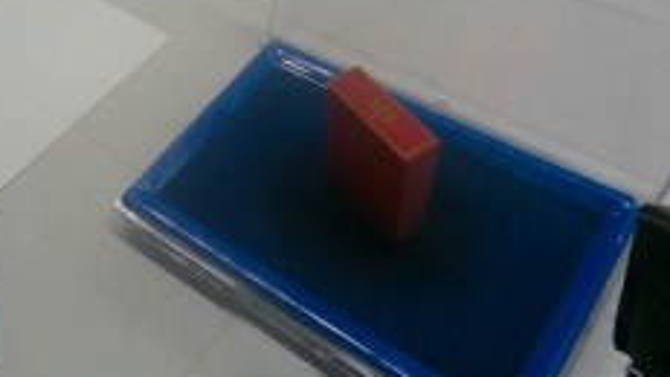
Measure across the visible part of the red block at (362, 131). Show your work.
Real span ≈ 4.1 cm
Opposite edges: (328, 90), (426, 208)
Span in the image = √((426 − 328)² + (208 − 90)²) = 153 px
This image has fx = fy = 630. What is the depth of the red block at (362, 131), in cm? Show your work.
Depth = focal length × real span / span in the image = 630 × 4.1 / 153 = 16.9 cm
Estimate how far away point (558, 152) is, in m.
0.210
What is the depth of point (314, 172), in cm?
20.0
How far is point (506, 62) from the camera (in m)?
0.233
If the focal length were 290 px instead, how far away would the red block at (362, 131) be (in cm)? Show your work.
Depth = focal length × real span / span in the image = 290 × 4.1 / 153 = 7.8 cm
